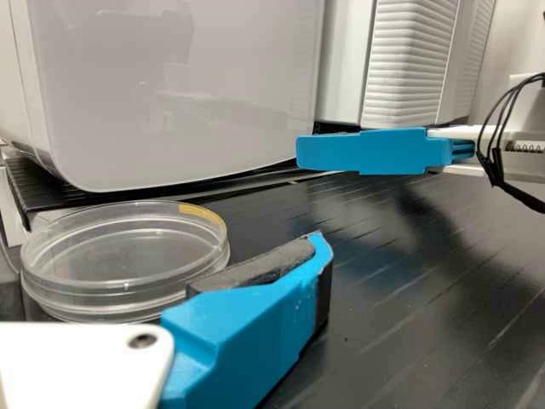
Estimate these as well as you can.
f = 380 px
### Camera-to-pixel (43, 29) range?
23.6 cm.

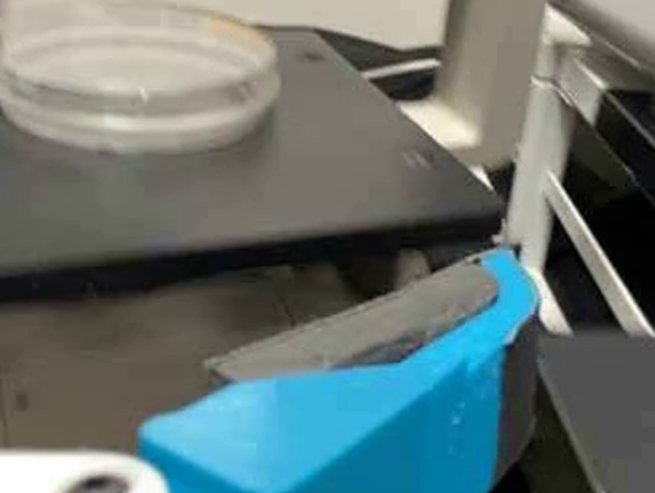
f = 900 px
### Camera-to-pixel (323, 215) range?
25.1 cm.

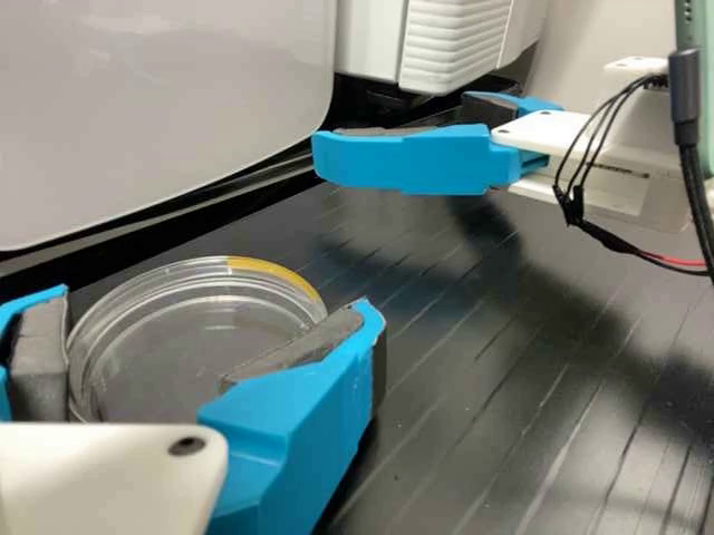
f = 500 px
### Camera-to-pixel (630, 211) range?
24.0 cm.

